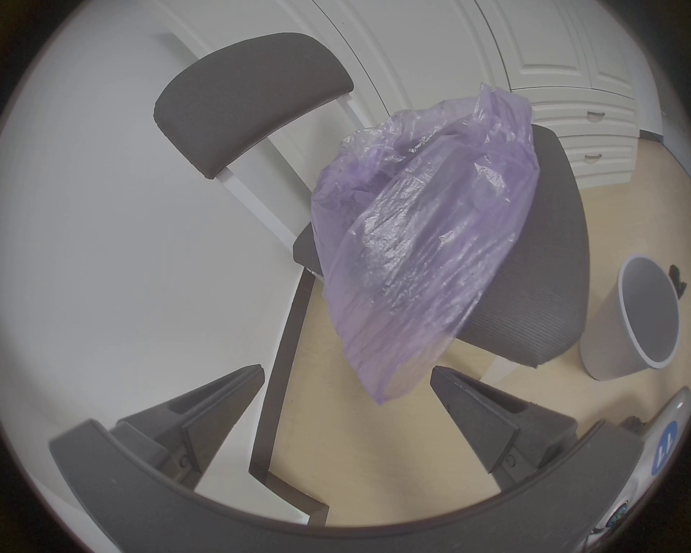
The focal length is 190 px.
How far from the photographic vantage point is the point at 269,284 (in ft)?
2.391

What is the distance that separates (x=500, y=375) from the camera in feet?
1.137

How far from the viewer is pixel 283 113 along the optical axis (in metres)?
0.251

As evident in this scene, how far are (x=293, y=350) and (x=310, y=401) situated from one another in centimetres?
23.1

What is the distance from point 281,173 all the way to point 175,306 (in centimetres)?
75.3

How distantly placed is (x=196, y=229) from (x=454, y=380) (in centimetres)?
71.9

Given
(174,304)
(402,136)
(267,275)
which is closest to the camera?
(402,136)

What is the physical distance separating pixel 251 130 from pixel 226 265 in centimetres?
48.3

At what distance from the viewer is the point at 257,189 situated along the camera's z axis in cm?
73.1

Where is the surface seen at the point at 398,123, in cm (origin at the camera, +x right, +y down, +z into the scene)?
(8.4, -24.3, 23.5)

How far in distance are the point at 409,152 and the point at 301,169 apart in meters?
0.537

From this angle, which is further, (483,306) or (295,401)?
(295,401)

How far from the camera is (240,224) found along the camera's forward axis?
657mm

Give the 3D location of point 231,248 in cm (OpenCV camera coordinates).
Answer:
(-41.1, -10.7, 61.2)

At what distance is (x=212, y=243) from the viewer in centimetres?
55.0

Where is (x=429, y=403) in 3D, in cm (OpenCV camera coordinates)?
(22.1, 32.8, 40.6)

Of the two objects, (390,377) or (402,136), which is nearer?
(390,377)

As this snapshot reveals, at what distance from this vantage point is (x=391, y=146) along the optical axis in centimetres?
24.5

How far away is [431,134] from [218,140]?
30.9cm

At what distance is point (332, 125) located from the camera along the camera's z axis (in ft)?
1.637

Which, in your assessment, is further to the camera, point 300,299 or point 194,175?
point 300,299

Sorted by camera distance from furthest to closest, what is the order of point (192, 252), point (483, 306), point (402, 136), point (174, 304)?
point (192, 252) → point (174, 304) → point (402, 136) → point (483, 306)

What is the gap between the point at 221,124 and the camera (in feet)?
0.639
